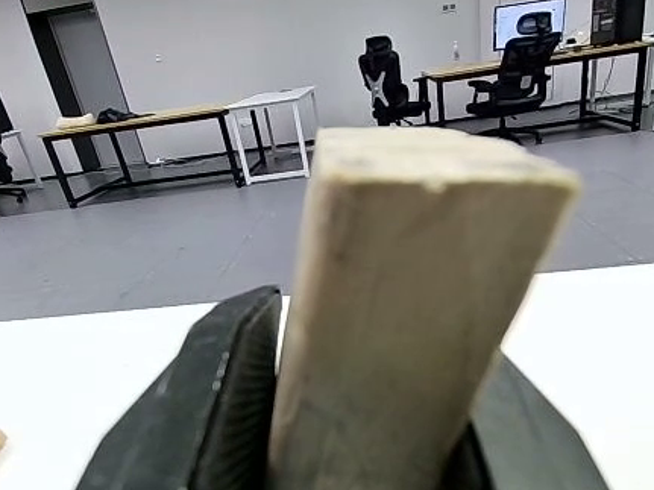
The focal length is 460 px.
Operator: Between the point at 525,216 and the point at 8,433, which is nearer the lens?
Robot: point at 525,216
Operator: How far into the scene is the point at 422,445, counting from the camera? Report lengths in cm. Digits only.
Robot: 6.0
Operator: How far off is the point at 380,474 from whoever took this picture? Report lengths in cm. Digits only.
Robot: 6.2
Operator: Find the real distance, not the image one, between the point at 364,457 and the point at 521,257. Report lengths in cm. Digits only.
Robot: 3.3
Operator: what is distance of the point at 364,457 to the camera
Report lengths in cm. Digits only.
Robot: 6.1
